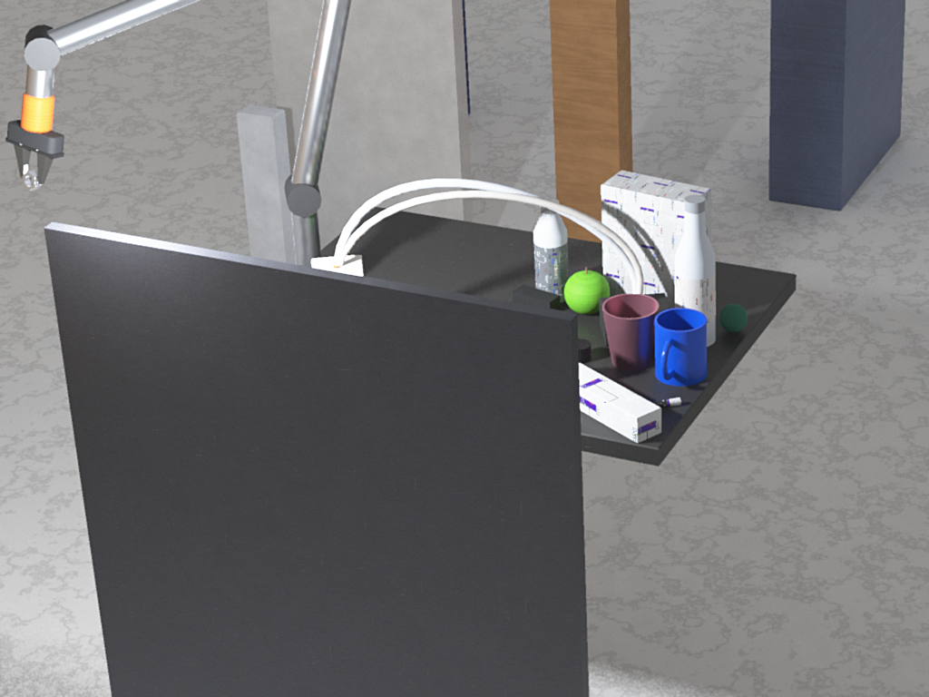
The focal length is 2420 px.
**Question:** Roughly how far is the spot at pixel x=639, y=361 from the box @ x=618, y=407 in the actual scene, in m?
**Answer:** ~0.18m

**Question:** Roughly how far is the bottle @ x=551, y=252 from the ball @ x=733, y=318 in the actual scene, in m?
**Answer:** ~0.30m

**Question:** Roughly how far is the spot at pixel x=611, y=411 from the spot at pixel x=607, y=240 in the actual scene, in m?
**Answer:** ~0.34m

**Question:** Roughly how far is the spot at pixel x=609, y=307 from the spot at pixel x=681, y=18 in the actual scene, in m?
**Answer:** ~3.62m

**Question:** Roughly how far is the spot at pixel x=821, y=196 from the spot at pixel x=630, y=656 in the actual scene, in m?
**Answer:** ~1.90m

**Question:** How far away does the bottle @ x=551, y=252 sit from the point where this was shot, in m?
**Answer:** ~3.72m

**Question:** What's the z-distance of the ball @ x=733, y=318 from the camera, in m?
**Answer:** ~3.63m

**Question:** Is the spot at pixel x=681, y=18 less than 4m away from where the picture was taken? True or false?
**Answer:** false

